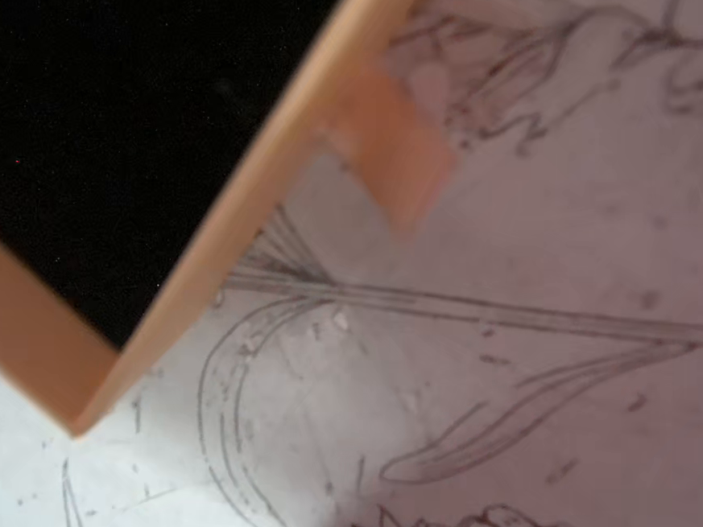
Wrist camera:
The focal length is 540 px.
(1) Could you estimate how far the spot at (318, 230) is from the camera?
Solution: 79mm, roughly.
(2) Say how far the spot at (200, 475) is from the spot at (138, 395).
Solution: I'd say 19mm.
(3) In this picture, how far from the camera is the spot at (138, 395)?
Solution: It's about 98mm away.
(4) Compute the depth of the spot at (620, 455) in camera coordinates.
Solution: About 79mm.
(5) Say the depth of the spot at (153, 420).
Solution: I'd estimate 99mm.
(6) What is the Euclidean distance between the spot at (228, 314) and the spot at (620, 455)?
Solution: I'd say 61mm.
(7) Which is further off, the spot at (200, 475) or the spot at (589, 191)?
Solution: Farther: the spot at (200, 475)
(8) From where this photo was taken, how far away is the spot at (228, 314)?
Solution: Roughly 87mm from the viewpoint.
